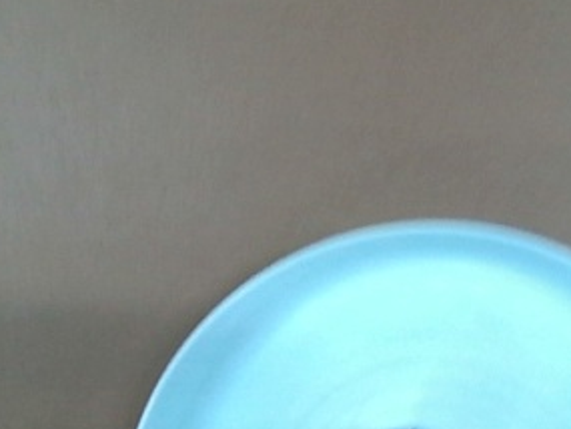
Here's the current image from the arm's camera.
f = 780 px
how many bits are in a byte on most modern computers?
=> eight bits
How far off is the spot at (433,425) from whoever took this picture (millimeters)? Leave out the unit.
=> 233
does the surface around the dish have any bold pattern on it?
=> no, it looks plain, with just a slightly grainy look and some soft shading.
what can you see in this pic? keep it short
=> a round light-blue dish on a plain brownish-grey surface
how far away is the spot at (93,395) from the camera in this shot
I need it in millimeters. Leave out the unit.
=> 252
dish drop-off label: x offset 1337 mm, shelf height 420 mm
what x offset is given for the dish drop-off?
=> 1337 mm
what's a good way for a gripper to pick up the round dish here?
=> pinch it gently by the rim and keep it level as you lift.
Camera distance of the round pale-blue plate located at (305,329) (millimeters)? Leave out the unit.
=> 240
